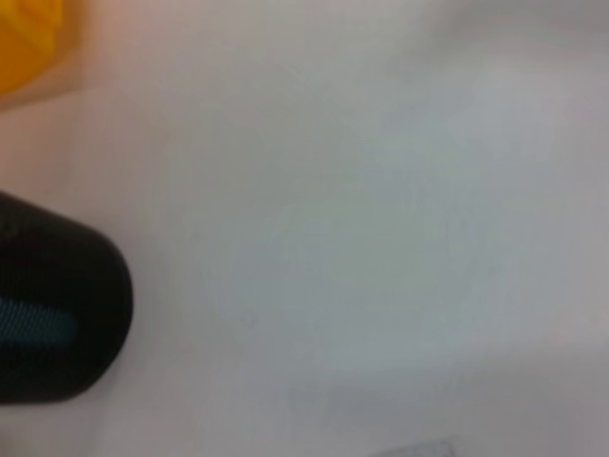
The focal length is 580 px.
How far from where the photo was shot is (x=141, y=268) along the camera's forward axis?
23.7 centimetres

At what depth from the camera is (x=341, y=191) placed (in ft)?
0.711

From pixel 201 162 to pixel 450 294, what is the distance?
0.373ft

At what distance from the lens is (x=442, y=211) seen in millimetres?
204

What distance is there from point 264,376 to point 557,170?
123 millimetres

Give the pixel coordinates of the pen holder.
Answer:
(57,325)

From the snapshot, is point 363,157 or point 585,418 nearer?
point 585,418

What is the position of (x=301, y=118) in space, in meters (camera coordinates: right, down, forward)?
(0.001, -0.045, 0.231)

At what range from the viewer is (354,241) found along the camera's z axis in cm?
21.0

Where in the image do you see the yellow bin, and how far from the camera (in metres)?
(24, 39), 0.246 metres

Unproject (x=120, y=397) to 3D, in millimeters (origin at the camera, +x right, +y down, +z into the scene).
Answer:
(-68, 63, 222)

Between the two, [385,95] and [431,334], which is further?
[385,95]

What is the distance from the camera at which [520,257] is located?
193 millimetres

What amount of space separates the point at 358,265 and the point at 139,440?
10.3 centimetres

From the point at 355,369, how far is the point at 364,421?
0.66 inches

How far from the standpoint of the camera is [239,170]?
23.3 cm

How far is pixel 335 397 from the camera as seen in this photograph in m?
0.198

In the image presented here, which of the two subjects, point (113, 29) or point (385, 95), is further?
point (113, 29)

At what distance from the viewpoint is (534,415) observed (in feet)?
0.593
